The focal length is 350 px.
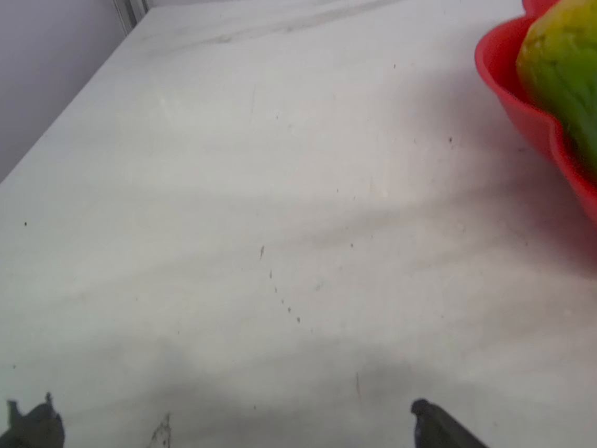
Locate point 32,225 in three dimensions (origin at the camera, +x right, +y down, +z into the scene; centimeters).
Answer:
(-16.9, 0.1, 20.0)

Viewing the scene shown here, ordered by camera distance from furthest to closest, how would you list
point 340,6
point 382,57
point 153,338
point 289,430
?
point 340,6 > point 382,57 > point 153,338 > point 289,430

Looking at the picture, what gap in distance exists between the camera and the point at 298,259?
176 millimetres

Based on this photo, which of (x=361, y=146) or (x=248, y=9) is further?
(x=248, y=9)

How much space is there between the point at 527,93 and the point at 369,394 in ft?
0.455

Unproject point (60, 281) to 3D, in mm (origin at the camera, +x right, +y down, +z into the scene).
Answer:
(-129, 29, 173)

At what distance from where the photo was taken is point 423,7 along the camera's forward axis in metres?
0.334

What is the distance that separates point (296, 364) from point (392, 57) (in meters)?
0.232

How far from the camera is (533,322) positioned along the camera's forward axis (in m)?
0.154

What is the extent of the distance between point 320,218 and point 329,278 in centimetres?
3.5

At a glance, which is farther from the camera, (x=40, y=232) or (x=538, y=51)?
(x=40, y=232)

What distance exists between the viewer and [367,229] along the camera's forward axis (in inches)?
7.29

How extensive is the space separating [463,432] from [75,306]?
0.168m

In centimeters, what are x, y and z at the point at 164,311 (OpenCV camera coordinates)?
(-6.5, 3.9, 16.1)

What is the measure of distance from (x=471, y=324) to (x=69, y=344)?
0.176 metres

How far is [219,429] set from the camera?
0.429 ft

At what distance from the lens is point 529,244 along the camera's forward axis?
0.576 feet

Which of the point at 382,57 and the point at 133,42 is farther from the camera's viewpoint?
the point at 133,42

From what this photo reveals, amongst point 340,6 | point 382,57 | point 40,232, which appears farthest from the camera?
point 340,6

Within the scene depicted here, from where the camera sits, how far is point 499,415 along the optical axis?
0.440ft

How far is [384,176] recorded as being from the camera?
0.679 feet

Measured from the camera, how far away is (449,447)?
3.40 inches

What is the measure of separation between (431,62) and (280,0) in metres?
0.190
